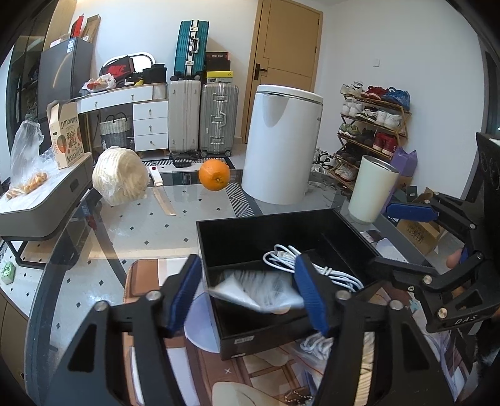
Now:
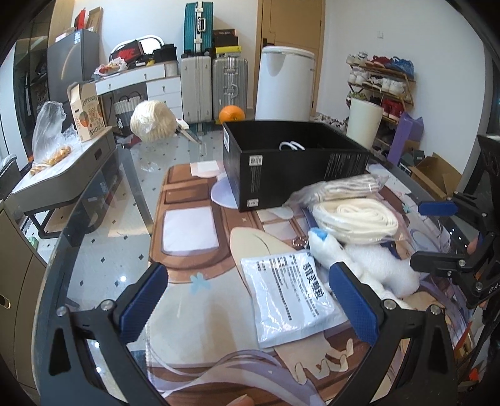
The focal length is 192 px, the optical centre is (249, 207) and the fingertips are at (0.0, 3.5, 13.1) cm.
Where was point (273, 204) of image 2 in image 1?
[263, 349]
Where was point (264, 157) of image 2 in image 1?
[255, 336]
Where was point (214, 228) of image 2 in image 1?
[192, 382]
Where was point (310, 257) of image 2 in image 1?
out of view
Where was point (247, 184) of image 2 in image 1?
[232, 349]
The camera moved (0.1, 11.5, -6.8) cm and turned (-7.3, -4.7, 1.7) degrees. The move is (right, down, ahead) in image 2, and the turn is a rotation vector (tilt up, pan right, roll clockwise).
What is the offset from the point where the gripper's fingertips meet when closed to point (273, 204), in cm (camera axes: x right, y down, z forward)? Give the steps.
In image 1: (263, 349)
Lens distortion: too large to triangulate
Depth by eye ≈ 22.3 cm
Right of the camera = (x - centre x) × depth / focal length = (273 - 249) × 22.3 / 192 = 2.8 cm
Down from the camera = (y - centre y) × depth / focal length = (204 - 207) × 22.3 / 192 = -0.3 cm
Offset = (right, down, depth) - fingertips = (2.8, -0.3, 22.3) - (0.0, 3.5, 13.1) = (2.8, -3.8, 9.2) cm
Would the fingertips close on that exact spot? no
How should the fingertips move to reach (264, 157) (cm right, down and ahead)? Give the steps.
In image 1: (255, 336)
Lens distortion: too large to triangulate
Depth by eye ≈ 17.9 cm
Right of the camera ≈ 1.5 cm
Down from the camera ≈ -4.8 cm
Offset = (right, down, depth) - fingertips = (1.5, -4.8, 17.9) - (0.0, 3.5, 13.1) = (1.5, -8.3, 4.8) cm
Would the fingertips close on that exact spot? no
